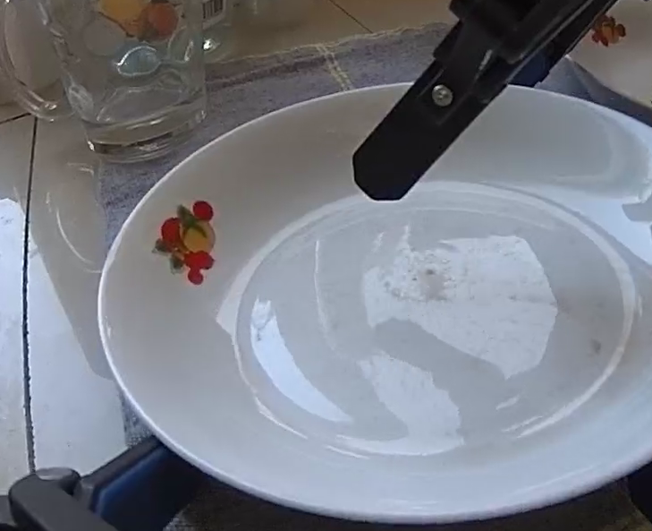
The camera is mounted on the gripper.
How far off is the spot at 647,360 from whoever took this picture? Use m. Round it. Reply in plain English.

From the lens, the spot at 647,360 is about 0.16 m away.

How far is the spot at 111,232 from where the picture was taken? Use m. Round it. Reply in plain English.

Seen from the camera, the spot at 111,232 lies at a depth of 0.25 m.

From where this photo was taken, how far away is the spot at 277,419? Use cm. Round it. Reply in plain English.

The spot at 277,419 appears at a camera distance of 17 cm.

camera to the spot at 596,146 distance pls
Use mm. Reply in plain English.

The spot at 596,146 lies at roughly 214 mm from the camera.

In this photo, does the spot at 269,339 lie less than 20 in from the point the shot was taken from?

yes

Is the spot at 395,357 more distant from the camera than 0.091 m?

yes

